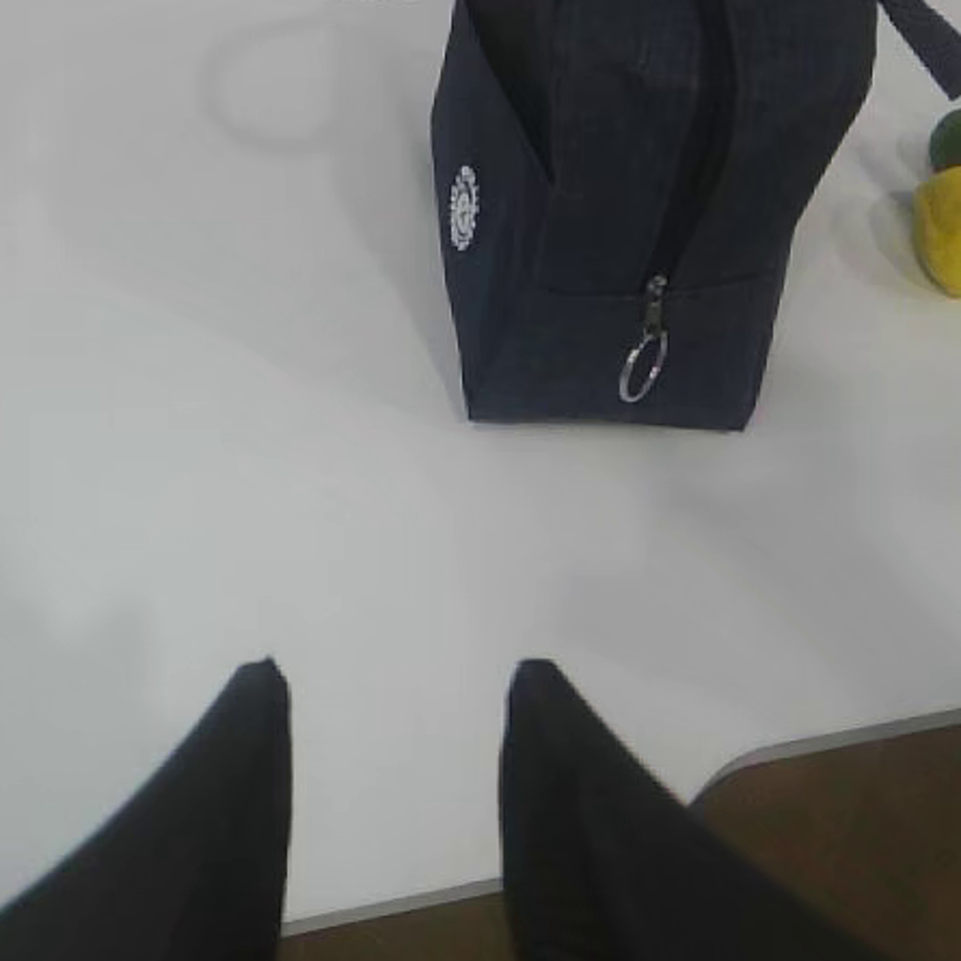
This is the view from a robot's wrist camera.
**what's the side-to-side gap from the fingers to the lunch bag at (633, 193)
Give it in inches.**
3.4 in to the right

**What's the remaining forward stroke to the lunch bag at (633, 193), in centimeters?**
28.5 cm

